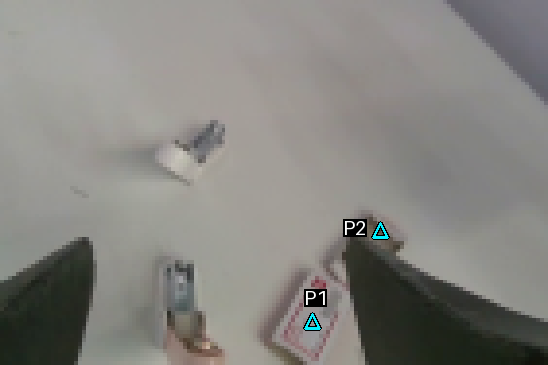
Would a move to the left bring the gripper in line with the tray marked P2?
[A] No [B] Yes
A
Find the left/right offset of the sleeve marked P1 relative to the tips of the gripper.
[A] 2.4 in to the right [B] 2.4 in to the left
A
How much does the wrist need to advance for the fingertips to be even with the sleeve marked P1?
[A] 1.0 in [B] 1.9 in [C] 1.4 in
B
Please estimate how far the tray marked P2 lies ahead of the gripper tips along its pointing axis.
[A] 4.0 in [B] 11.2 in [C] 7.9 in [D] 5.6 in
D
